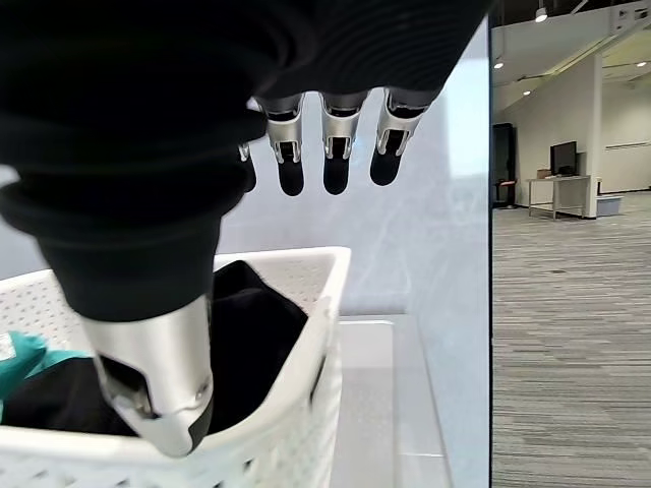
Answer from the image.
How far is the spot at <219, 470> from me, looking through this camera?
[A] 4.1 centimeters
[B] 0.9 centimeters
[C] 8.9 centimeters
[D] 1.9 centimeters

[C]

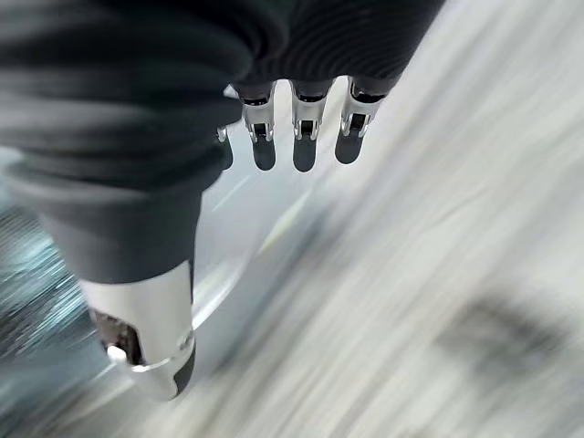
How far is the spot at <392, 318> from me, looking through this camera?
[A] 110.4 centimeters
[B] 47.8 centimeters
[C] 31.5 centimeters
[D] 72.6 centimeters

[B]

